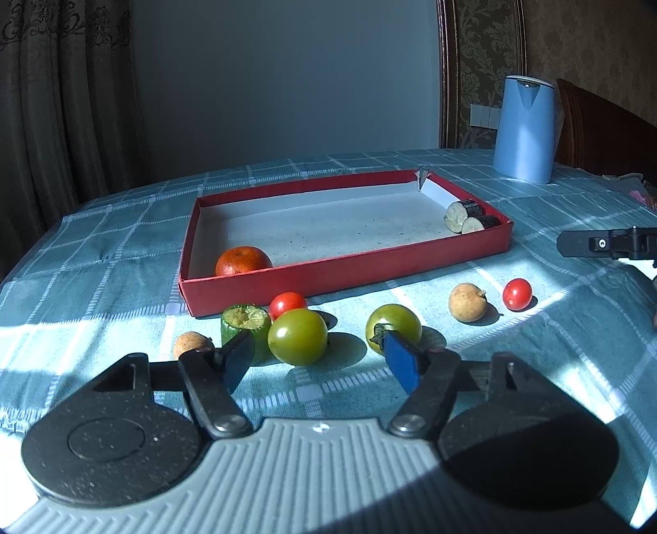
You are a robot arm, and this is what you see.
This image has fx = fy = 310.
The distance from the camera to the point at <183, 80> exceeds that to the point at <256, 328> by eighty-three centimetres.
Straight-line distance, the point at <88, 369> to the point at <256, 328>: fourteen centimetres.
The point at <488, 476> has a depth from the camera of four centimetres.
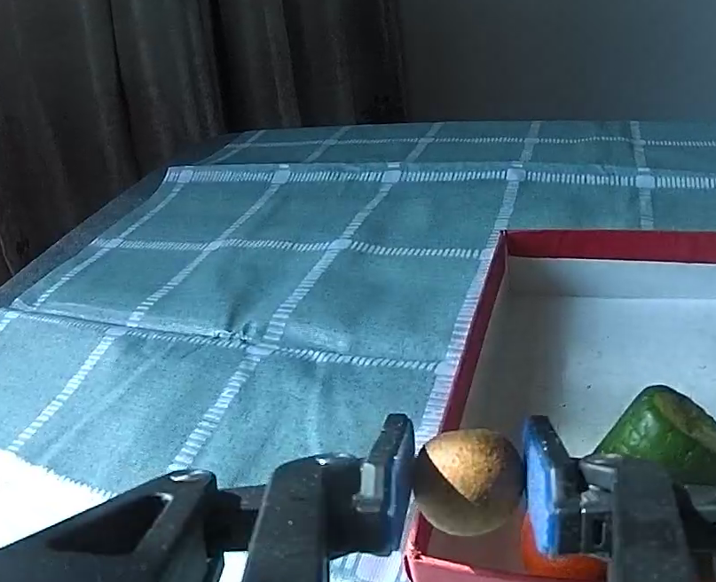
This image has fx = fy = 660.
The distance from the camera to the point at <361, 84> exceeds that to the point at <712, 142> by seventy-five centimetres.
Straight-line distance, the point at <491, 45> to the point at <672, 110>: thirty-six centimetres.
The point at <238, 50> has a depth from the camera of ninety-three centimetres.
